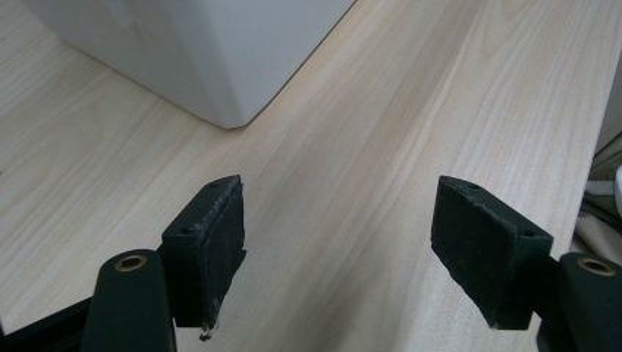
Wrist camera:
### In this photo, does point column 556, row 238 lie less than 3 inches from the point the shot was taken from? Write 1 for yes and 0 for no.
0

### In this photo, does point column 423, row 270 lie less than 8 inches from the point the shot was taken from? Write 1 for yes and 0 for no.
1

### In this photo, does point column 606, row 248 lie less than 14 inches from the point the shot was taken from? Write 1 for yes and 0 for no.
1

### In this photo, does point column 471, row 305 lie less than 10 inches from the point the shot was taken from? Write 1 for yes and 0 for no.
1

### In this photo, does point column 129, row 222 lie less than 10 inches from the point the shot was taken from? Write 1 for yes and 0 for no.
1

### In this photo, does point column 440, row 49 lie less than 10 inches from the point the shot was taken from? Write 1 for yes and 0 for no.
1

